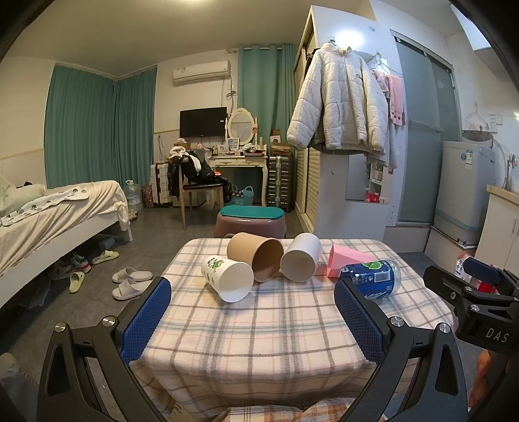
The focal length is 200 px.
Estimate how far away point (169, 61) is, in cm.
230.1
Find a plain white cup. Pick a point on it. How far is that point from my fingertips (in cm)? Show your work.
Where the fingertips would meet: pixel (251, 274), depth ≈ 13.1 cm
Plain white cup: pixel (301, 256), depth ≈ 35.4 cm
Forward = object depth − fingertip depth = 35.4 − 13.1 = 22.3 cm
Right of the fingertips ≈ 9.0 cm
Down from the fingertips ≈ 2.8 cm
Straight-line distance = √(forward² + right² + down²) = √(22.3² + 9.0² + 2.8²) = 24.2 cm
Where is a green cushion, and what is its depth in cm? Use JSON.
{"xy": [252, 211], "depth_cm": 96.8}
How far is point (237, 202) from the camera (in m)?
2.04
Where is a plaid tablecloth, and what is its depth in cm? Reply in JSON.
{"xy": [259, 331], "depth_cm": 25.8}
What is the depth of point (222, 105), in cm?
252.7
